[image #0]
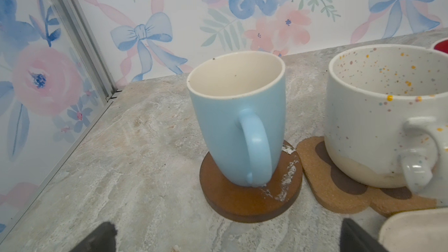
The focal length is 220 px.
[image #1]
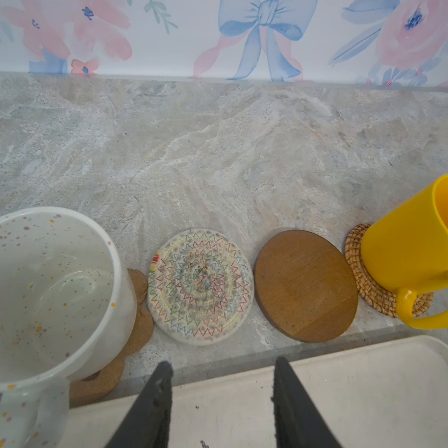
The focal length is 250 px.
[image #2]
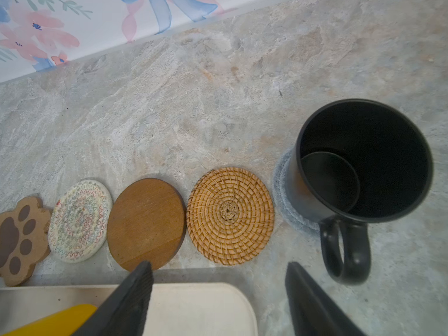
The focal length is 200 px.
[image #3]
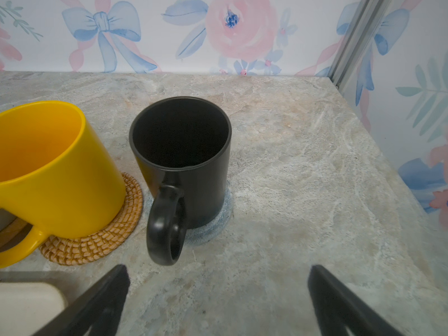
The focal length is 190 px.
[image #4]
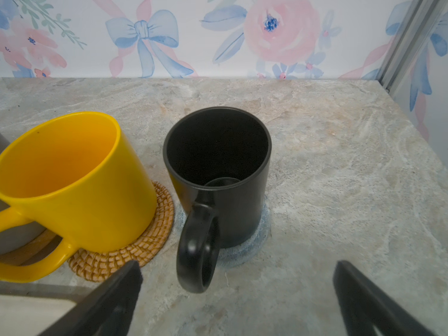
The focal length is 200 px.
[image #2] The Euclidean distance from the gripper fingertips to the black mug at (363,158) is 17.8 cm.
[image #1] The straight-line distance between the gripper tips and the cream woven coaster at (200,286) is 14.8 cm.
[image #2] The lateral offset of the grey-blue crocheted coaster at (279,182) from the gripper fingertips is 7.5 cm right.
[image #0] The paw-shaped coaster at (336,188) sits 15.4 cm from the gripper's fingertips.
